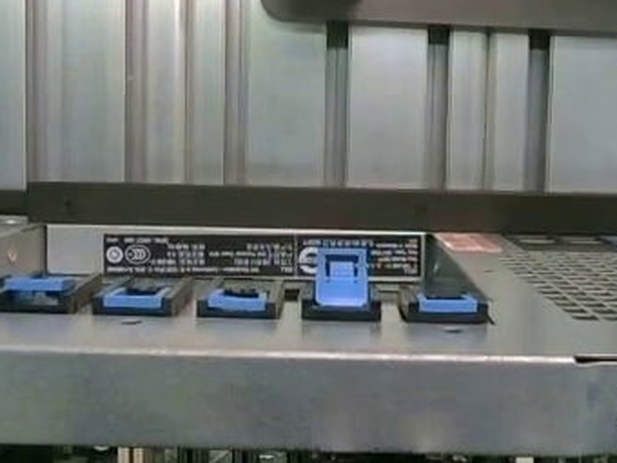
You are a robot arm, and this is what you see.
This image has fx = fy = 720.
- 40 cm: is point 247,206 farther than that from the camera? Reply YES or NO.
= NO
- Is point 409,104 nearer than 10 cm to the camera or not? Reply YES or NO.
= NO
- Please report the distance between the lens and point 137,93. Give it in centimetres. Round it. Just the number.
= 28
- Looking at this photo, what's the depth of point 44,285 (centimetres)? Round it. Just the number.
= 14
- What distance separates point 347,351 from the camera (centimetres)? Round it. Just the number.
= 12
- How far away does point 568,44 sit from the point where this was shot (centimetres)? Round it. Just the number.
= 27
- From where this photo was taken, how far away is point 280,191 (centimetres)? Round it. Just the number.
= 27
